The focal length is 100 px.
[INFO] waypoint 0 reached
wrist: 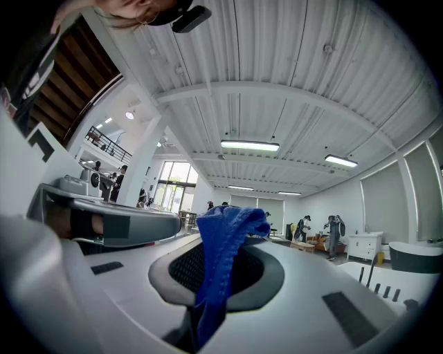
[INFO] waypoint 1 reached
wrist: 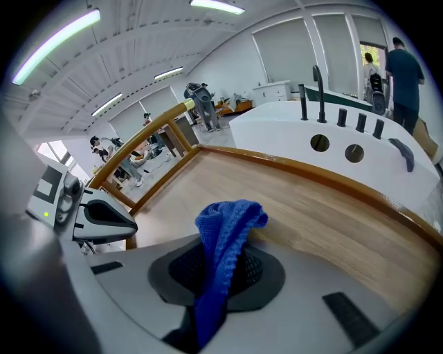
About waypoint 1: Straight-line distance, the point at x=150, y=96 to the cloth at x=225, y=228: 5.99 metres.
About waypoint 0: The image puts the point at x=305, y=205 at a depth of 4.63 metres.
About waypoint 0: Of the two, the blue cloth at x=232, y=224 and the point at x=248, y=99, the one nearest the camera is the blue cloth at x=232, y=224.
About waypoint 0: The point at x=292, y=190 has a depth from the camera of 4.32 metres.
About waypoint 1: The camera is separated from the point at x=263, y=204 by 0.12 metres.
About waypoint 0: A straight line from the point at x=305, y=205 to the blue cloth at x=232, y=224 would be 6.56 metres long.
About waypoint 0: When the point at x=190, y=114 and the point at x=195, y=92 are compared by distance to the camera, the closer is the point at x=195, y=92.
